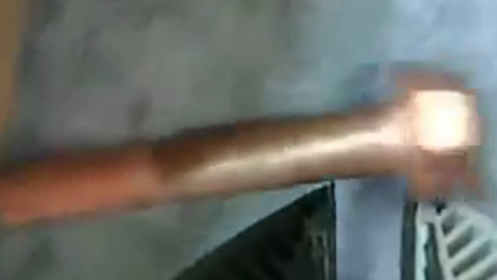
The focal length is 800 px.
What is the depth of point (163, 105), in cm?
11.1
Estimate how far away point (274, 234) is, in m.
0.110
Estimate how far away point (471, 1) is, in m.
0.103
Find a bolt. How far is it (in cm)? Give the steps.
Location: (222, 158)
Opposite edges: (24, 159), (479, 132)
Size in pixels = √((479 − 24)² + (159 − 132)²) = 456 px
Actual size ≈ 6.5 cm
Distance from the camera = focal length × actual size / size in pixels = 800 × 6.5 / 456 = 11.4 cm
